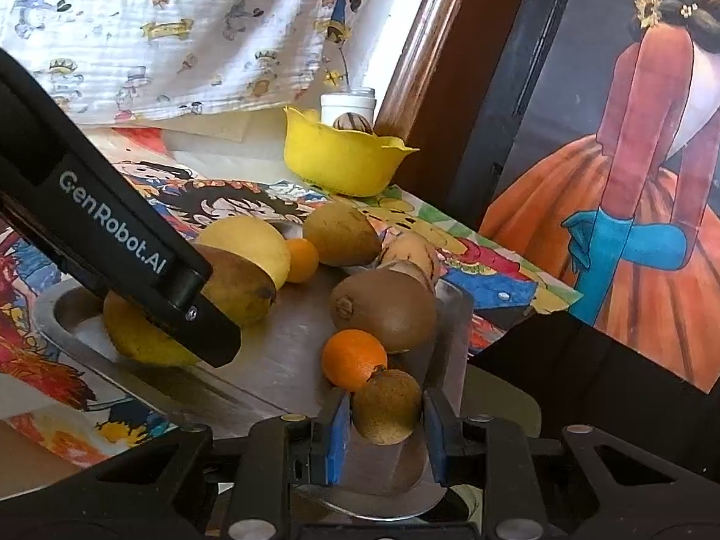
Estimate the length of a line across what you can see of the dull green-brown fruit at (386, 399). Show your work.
Physical size ≈ 2.3 cm
Endpoints: (386, 370), (386, 445)
Size in the image = 445 − 370 = 75 px
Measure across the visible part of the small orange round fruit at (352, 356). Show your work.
Physical size ≈ 3.1 cm
Endpoints: (326, 378), (376, 338)
Size in the image = √((376 − 326)² + (378 − 338)²) = 64 px
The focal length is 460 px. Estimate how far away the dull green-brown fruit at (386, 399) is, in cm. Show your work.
Depth = focal length × physical size ÷ size in the image = 460 × 2.3 ÷ 75 = 14.1 cm
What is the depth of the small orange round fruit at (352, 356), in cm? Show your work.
Depth = focal length × physical size ÷ size in the image = 460 × 3.1 ÷ 64 = 22.3 cm
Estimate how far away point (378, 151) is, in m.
0.606
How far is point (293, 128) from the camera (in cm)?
62.2
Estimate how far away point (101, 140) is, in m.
0.468
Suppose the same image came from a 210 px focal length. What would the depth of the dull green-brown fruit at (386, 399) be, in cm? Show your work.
Depth = focal length × physical size ÷ size in the image = 210 × 2.3 ÷ 75 = 6.4 cm
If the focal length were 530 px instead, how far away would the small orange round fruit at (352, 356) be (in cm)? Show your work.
Depth = focal length × physical size ÷ size in the image = 530 × 3.1 ÷ 64 = 25.7 cm
